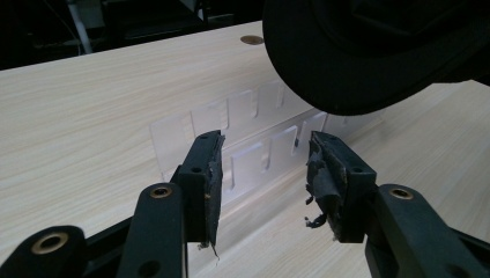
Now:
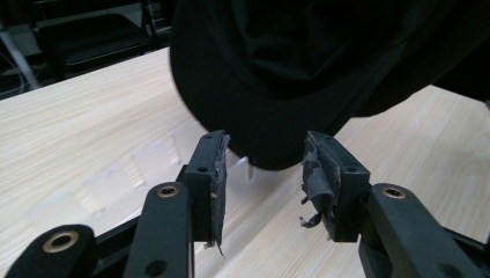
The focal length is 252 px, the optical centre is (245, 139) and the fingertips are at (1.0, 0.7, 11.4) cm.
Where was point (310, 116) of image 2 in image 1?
[392, 75]
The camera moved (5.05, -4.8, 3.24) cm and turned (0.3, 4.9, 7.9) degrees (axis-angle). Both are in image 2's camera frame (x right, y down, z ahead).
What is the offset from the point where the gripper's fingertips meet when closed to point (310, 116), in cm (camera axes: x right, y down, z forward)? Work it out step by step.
Same point in image 1: (392, 75)
Lens distortion: small
Without the rotation = (392, 75) rotated by (-0.3, -4.9, -7.9) degrees = (355, 62)
Disparity in y = 62 − 116 = -54 px
Pixels from centre = 62 − 139 = -77 px
Depth = (focal length × move down − pixels from centre × move ahead) / disparity = (252 × (-4.8) − (-77) × 3.24) / (-54) = (-1209.6 − (-249.48)) / (-54) = -960.12 / (-54) = 17.8 cm
Right of the camera = (x − centre x) × depth / focal length = (310 − 245) × 17.8 / 252 = 4.6 cm
Down from the camera = (y − centre y) × depth / focal length = (116 − 139) × 17.8 / 252 = -1.6 cm
From the fingertips = (right, down, depth) − fingertips = (4.6, -1.6, 17.8) − (1.0, 0.7, 11.4) = (3.6, -2.3, 6.4) cm
If I closed now, would that point be between the fingertips? no
